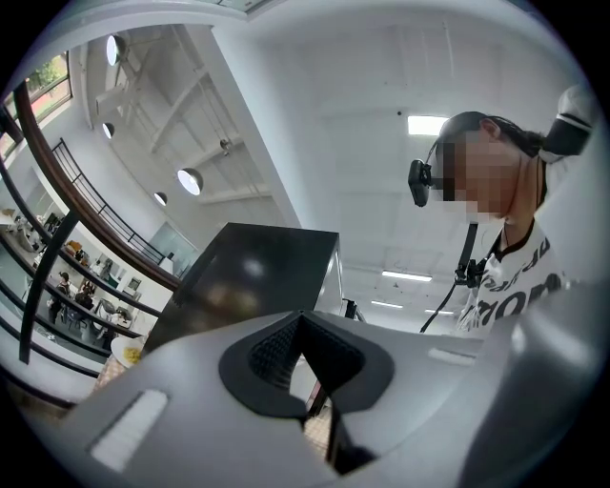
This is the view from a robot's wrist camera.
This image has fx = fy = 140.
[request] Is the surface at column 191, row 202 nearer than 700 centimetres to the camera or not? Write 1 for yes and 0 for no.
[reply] 1
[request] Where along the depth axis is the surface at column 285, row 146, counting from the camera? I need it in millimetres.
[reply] About 1308 millimetres
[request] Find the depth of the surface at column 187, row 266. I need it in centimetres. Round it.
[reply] About 513 centimetres
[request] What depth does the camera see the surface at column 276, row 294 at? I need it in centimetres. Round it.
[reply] About 22 centimetres
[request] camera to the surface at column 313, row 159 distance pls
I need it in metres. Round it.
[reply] About 1.91 metres
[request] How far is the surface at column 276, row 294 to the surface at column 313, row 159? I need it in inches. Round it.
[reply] About 84 inches
